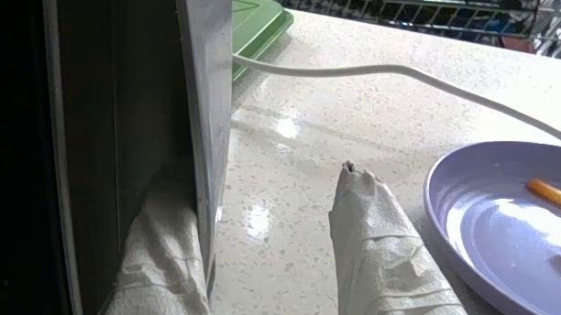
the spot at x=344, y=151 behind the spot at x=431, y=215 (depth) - 9.6 centimeters.
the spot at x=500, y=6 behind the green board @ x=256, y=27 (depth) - 46.4 centimeters.
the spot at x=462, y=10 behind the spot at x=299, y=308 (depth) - 72.1 centimeters.
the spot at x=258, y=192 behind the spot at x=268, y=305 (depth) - 8.2 centimeters.
